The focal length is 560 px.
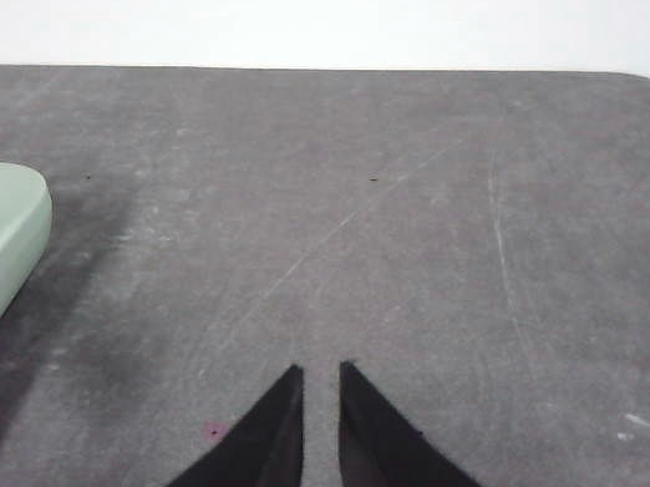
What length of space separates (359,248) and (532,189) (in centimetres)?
16.5

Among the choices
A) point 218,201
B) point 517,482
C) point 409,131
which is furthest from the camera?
point 409,131

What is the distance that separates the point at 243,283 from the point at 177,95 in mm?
334

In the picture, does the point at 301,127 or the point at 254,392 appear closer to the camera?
the point at 254,392

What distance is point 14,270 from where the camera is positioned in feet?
0.91

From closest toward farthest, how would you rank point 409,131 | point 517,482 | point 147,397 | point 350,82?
point 517,482 < point 147,397 < point 409,131 < point 350,82

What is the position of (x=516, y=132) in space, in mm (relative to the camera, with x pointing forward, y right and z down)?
(538, 181, -105)

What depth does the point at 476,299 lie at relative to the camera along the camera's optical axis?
12.91 inches

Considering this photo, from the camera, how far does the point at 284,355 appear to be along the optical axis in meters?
0.29

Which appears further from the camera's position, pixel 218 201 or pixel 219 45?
pixel 219 45

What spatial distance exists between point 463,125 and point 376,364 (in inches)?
13.28

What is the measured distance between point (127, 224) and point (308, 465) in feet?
0.73

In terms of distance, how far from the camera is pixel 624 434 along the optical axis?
9.97 inches

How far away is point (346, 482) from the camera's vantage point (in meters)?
0.11

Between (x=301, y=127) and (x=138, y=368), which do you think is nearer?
(x=138, y=368)

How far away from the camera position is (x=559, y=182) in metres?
0.46

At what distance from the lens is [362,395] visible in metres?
0.10

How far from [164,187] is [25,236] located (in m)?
0.15

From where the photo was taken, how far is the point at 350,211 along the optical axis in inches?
16.00

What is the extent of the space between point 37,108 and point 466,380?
1.584ft

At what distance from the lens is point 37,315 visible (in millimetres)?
303

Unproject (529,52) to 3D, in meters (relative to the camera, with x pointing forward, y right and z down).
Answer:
(0.667, 0.240, -0.224)

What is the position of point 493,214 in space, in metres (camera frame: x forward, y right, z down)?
(0.410, 0.122, -0.021)
